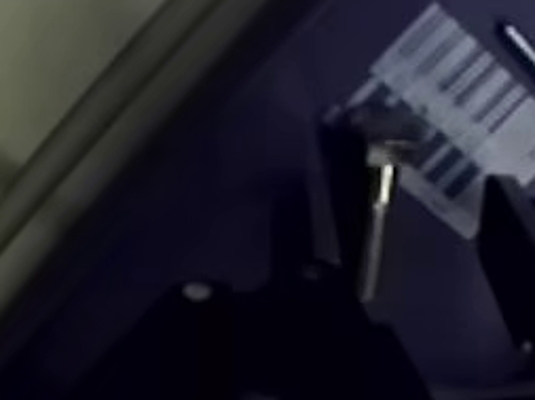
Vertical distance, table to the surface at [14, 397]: 2.3 cm.
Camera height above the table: 16.9 cm.
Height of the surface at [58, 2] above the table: 0.0 cm.
